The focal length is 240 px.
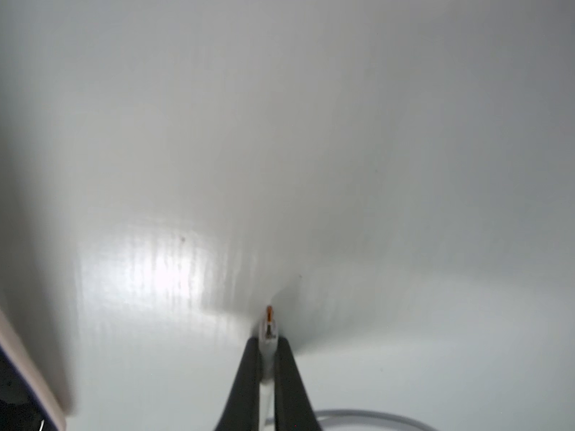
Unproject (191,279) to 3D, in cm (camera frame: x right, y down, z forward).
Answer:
(-3.5, 2.1, 8.4)

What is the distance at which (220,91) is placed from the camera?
0.203ft

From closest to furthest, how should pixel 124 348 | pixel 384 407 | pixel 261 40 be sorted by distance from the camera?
1. pixel 261 40
2. pixel 124 348
3. pixel 384 407

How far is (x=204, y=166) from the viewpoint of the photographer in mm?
69

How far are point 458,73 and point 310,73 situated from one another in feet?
0.130

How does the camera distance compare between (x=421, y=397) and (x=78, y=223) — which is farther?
(x=421, y=397)

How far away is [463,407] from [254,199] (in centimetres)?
13.1

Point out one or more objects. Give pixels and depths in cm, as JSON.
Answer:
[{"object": "plug", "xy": [269, 325], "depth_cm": 9.0}]

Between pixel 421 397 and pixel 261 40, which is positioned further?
pixel 421 397

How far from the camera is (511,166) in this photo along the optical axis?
79mm

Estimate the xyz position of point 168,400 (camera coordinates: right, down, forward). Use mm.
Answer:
(-53, 77, 105)

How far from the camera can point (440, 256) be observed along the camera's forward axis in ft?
0.293

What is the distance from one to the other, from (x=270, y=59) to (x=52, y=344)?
0.125m

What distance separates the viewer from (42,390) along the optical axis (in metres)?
0.091

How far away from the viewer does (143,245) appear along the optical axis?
0.249ft

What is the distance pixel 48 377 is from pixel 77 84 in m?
0.111

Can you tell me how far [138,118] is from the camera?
0.200 ft

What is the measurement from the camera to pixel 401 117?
71 millimetres
